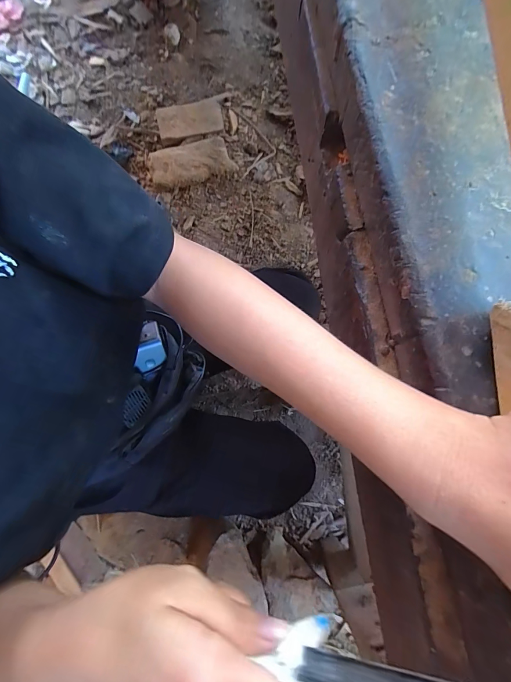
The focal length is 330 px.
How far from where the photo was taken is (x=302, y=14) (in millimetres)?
271

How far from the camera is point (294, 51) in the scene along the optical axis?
30.4cm

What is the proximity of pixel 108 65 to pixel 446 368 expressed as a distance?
1.227 m

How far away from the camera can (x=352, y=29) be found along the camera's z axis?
0.697ft

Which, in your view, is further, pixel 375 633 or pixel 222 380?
pixel 222 380

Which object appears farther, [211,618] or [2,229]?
[2,229]

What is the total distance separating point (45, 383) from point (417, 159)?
279 mm

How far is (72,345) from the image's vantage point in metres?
0.241

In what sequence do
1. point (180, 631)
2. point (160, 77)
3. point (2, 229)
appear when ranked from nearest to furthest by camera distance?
point (180, 631) < point (2, 229) < point (160, 77)

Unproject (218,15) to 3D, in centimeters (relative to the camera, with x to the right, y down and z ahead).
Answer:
(-11.2, -97.3, 99.0)

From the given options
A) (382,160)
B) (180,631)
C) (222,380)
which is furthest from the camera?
(222,380)

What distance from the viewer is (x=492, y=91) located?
0.669 ft

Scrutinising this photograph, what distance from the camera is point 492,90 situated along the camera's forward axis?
8.07 inches

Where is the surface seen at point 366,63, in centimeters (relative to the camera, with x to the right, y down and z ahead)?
(6.9, -17.4, 20.7)

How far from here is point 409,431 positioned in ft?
0.444

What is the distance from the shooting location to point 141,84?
930mm

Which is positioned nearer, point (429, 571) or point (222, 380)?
point (429, 571)

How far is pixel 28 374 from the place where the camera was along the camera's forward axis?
21.9cm

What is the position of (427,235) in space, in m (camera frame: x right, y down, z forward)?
(0.096, -0.059, 0.185)

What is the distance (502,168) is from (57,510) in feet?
1.236

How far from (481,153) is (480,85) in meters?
0.050

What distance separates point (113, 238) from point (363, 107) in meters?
0.174

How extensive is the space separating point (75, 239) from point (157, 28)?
116.9 cm
